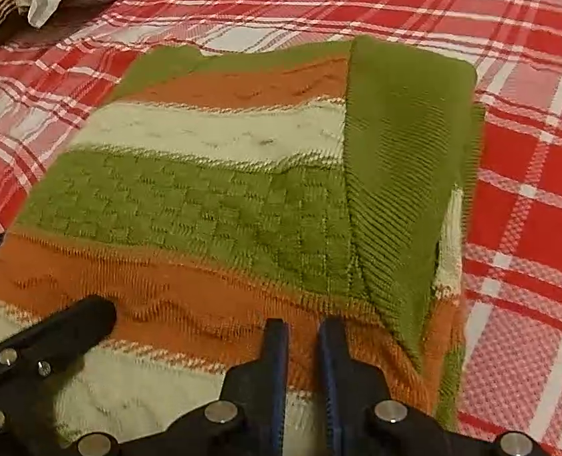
how far is the knit sweater at <195, 206> from pixel <502, 334> in real life
Report lengths in cm. Reply in plain English.
My estimate is 12.6 centimetres.
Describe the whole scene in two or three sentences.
A folded knit garment with green, orange and cream stripes lies on a red and white plaid cloth. Black gripper parts with metal screws reach in from the bottom of the view, in front of the garment.
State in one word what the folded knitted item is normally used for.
Wearing
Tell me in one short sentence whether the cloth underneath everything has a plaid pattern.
Yes, the cloth underneath has a plaid pattern.
